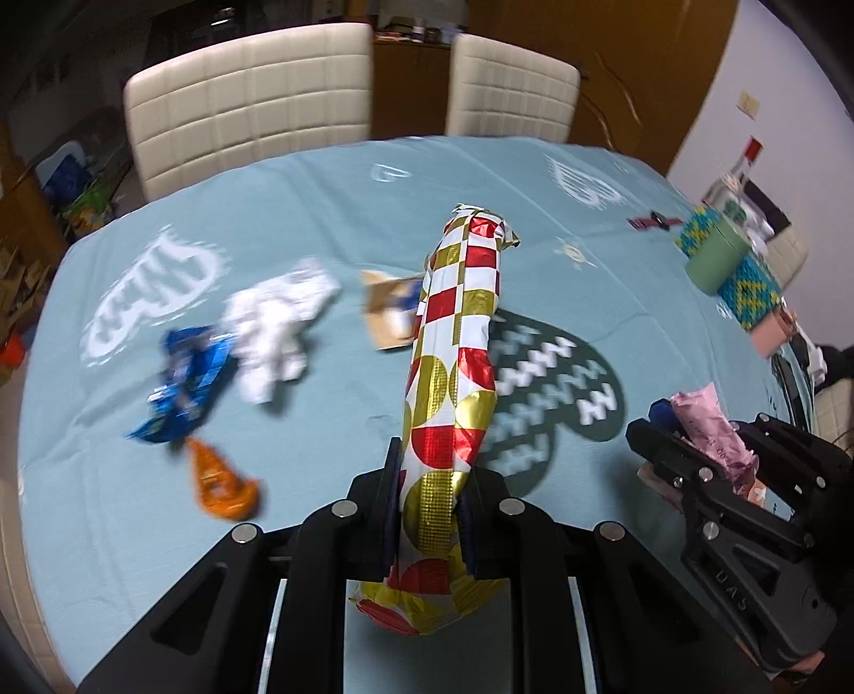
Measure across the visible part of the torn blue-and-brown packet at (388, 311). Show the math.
Physical size ≈ 4.7 cm
Endpoints: (385, 349), (392, 276)
Size in the image = √((392 - 385)² + (349 - 276)²) = 73 px
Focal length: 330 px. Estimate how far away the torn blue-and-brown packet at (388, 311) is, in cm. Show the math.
Depth = focal length · physical size / size in the image = 330 · 4.7 / 73 = 21.2 cm
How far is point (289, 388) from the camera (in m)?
0.187
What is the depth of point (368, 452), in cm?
17.4
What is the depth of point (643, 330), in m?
0.264
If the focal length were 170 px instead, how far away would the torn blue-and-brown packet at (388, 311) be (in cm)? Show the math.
Depth = focal length · physical size / size in the image = 170 · 4.7 / 73 = 10.9 cm
